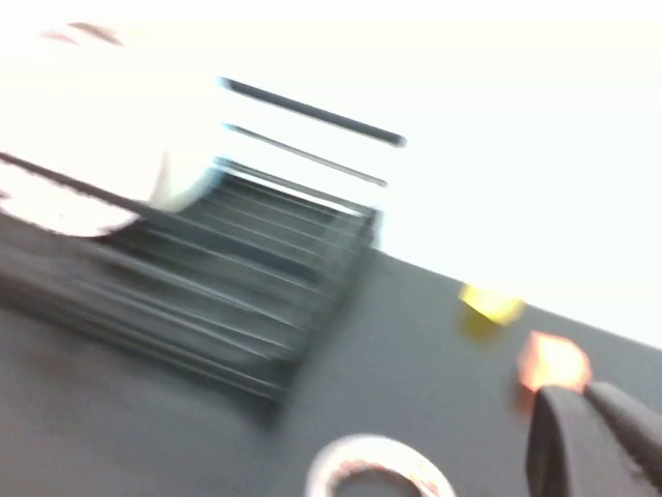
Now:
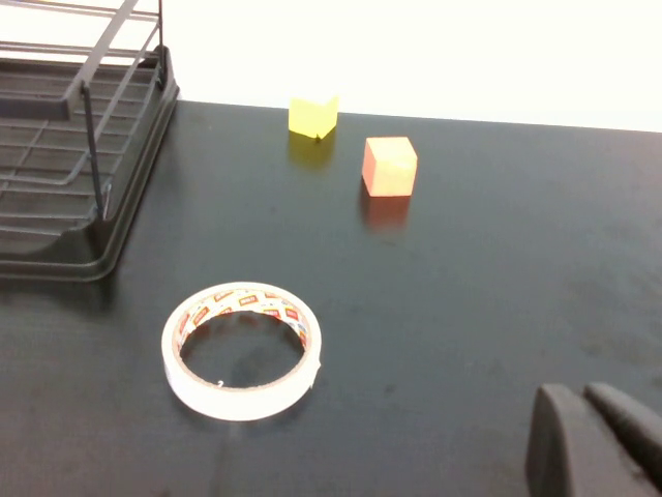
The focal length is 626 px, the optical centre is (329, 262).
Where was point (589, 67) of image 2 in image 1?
out of view
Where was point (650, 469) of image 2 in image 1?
on the gripper
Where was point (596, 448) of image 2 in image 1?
on the gripper
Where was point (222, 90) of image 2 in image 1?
[418, 253]
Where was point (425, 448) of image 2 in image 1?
out of view
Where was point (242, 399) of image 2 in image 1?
out of view
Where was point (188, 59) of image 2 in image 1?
[397, 222]
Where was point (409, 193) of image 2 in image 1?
hidden
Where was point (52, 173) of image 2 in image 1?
[268, 296]
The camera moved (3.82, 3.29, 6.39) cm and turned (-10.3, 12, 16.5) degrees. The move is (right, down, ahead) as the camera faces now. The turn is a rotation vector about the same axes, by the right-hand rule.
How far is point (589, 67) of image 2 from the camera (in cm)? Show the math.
In image 1: out of view, so can't triangulate
Depth ≈ 66.9 cm
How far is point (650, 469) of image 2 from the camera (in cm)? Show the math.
In image 1: it moves with the camera, so can't triangulate
Depth ≈ 9.0 cm
